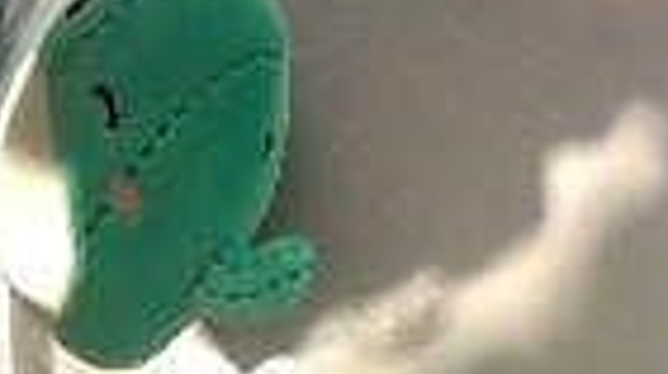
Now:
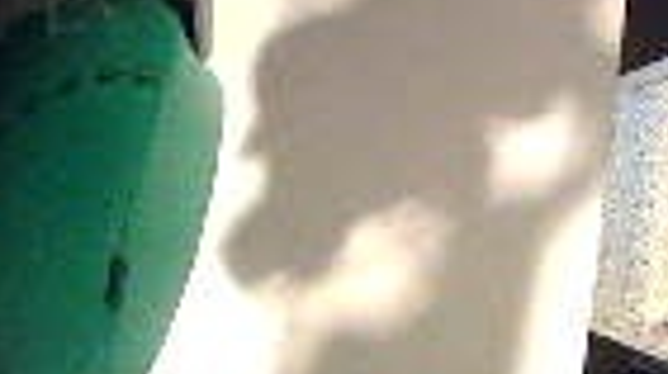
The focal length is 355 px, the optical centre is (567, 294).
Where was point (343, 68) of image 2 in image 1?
[489, 47]
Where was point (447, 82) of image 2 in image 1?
[630, 79]
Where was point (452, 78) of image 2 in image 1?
[635, 74]
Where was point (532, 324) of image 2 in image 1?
out of view
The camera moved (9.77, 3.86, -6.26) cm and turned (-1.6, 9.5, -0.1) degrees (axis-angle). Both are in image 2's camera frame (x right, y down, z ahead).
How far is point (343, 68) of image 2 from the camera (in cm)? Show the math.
Match in image 1: (489, 47)
Lens distortion: too large to triangulate
Depth by eye: about 19.6 cm
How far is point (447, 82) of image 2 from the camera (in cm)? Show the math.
Match in image 1: (630, 79)
Lens distortion: too large to triangulate
Depth by eye: about 24.1 cm
